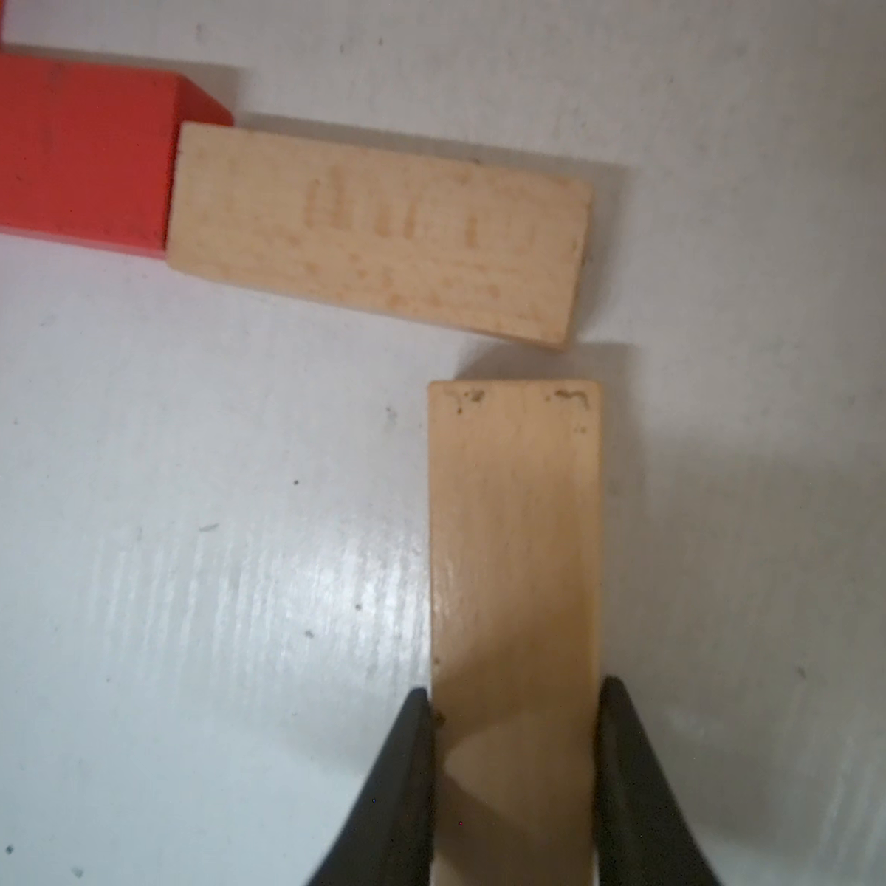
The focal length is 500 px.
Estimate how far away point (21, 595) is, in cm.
11.5
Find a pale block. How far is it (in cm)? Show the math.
Position in the image: (385, 230)
Opposite edges: (172, 191), (583, 267)
Apparent span = sqrt((583 - 172)^2 + (267 - 191)^2) = 418 px
Real span: about 7.5 cm
Distance from the camera = focal length * real span / apparent span = 500 * 7.5 / 418 = 9.0 cm
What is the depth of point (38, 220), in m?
0.094
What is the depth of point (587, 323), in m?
0.094
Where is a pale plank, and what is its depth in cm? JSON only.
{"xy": [514, 537], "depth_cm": 8.1}
